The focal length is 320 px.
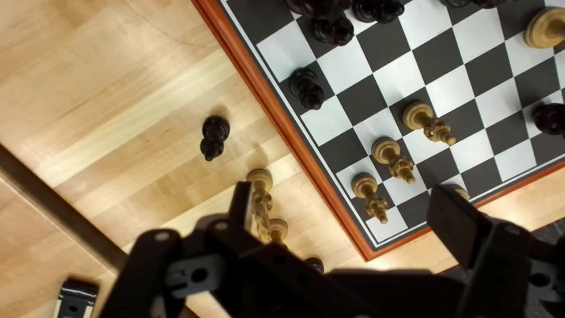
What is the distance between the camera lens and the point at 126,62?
0.299 meters

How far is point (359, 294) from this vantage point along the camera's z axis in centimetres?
8.4

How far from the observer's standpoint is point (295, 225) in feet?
1.318

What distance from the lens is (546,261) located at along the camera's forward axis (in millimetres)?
109

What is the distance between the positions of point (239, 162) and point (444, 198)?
243 mm

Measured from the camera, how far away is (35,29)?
0.916 feet

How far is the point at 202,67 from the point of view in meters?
0.307

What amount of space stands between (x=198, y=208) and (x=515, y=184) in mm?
371

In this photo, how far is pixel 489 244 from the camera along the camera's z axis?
3.88 inches

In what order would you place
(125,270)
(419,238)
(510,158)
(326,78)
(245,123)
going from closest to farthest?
(125,270), (326,78), (245,123), (510,158), (419,238)

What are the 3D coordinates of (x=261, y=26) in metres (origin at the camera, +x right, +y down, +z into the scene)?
(-0.018, -0.113, 0.276)

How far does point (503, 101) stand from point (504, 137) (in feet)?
0.138

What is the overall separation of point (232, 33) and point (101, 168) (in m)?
0.203

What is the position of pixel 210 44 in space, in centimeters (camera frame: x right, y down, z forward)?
(-6.7, -10.5, 29.8)

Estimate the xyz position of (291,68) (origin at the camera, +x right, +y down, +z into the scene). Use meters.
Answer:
(0.008, -0.083, 0.294)

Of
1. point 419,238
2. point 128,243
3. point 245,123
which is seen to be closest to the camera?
point 245,123

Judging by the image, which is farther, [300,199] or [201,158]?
[300,199]

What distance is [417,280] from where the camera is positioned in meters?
0.091

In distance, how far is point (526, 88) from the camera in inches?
12.64

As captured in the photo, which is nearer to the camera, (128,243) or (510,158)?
(510,158)

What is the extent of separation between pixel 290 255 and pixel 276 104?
0.233m

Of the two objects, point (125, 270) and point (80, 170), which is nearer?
point (125, 270)
